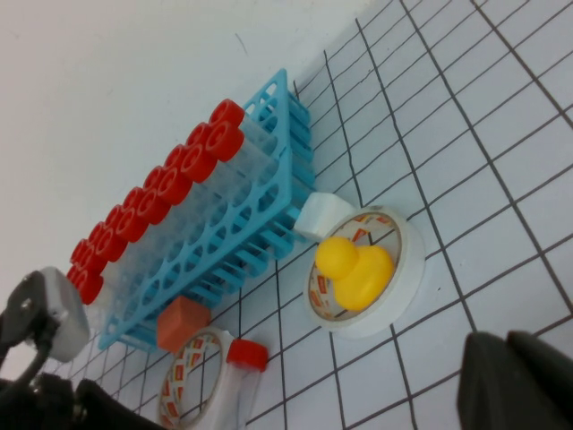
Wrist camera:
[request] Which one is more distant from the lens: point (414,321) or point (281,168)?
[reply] point (281,168)
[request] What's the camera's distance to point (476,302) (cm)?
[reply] 30.0 centimetres
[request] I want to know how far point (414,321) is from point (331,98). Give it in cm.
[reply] 28.3 centimetres
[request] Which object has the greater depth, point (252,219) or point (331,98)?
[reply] point (331,98)
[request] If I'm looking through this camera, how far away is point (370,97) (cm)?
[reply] 48.7 centimetres
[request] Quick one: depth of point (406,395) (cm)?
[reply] 30.1 centimetres
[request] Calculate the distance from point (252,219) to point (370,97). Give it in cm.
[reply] 16.2 centimetres
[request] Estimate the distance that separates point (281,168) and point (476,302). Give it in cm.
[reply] 19.4 centimetres
